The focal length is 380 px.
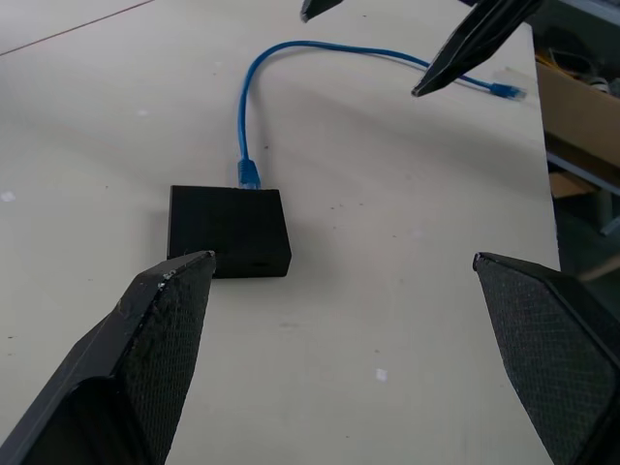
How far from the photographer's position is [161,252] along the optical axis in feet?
0.591

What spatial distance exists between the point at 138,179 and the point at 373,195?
0.136m

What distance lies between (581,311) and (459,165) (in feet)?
0.762

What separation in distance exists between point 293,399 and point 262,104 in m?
0.205

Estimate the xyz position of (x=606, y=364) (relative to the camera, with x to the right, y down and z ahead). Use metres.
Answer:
(0.046, 0.020, 0.058)

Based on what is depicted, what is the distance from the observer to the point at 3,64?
0.790 ft

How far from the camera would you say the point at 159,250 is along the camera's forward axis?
0.593 ft

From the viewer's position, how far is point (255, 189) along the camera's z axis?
0.195 m

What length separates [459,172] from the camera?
0.274 m

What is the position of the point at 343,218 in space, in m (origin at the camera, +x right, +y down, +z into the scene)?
(0.019, -0.009, 0.217)

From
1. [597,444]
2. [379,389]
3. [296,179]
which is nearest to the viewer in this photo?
[597,444]

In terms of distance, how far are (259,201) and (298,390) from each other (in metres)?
0.090

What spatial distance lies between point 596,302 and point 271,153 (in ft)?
0.655

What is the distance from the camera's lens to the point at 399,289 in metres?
0.192

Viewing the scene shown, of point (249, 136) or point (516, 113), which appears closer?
point (249, 136)

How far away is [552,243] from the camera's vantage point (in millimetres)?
257

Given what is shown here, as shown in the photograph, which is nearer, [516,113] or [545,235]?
[545,235]

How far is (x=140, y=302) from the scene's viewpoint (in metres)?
0.068

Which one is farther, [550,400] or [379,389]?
[379,389]

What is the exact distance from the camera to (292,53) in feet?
1.076

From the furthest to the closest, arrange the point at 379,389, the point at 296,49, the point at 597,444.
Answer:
the point at 296,49
the point at 379,389
the point at 597,444

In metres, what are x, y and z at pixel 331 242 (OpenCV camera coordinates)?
(0.012, 0.005, 0.204)

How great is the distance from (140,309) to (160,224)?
0.437 feet
